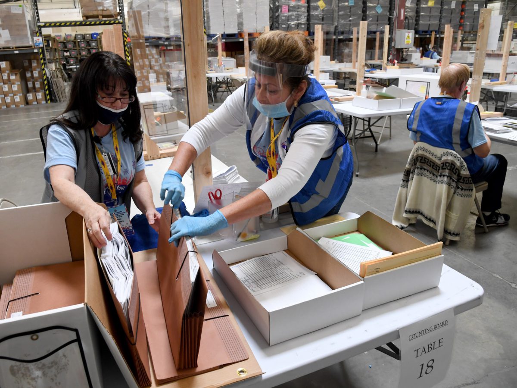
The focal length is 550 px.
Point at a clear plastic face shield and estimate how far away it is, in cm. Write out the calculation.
Location: (269, 88)
Opposite edges: (249, 129), (280, 64)
Span in the image = √((280 − 249)² + (129 − 64)²) = 72 px
True span ≈ 23.0 cm
Depth = focal length × true span ÷ span in the image = 550 × 23.0 ÷ 72 = 175.7 cm
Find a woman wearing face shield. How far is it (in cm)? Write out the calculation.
Location: (273, 139)
Opposite edges: (211, 233), (313, 46)
Span in the image = √((313 − 211)² + (233 − 46)²) = 213 px
True span ≈ 67.8 cm
Depth = focal length × true span ÷ span in the image = 550 × 67.8 ÷ 213 = 175.1 cm
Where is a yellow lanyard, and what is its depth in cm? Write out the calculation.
Location: (104, 162)
Opposite edges: (111, 123), (113, 198)
Span in the image = √((113 − 111)² + (198 − 123)²) = 75 px
True span ≈ 26.3 cm
Depth = focal length × true span ÷ span in the image = 550 × 26.3 ÷ 75 = 192.9 cm
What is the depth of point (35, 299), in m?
1.45
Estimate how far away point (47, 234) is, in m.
1.56
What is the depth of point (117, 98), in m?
1.84
